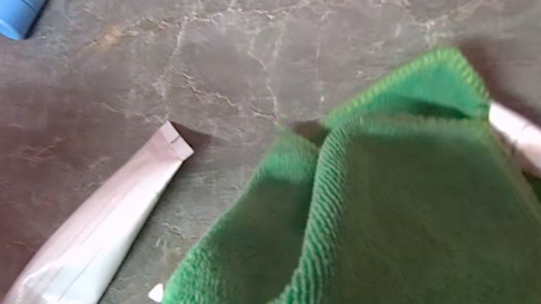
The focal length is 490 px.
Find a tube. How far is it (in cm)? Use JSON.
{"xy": [56, 291], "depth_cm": 25.2}
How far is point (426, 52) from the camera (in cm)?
21.9
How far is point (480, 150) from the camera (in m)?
0.161
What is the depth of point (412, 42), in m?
0.224
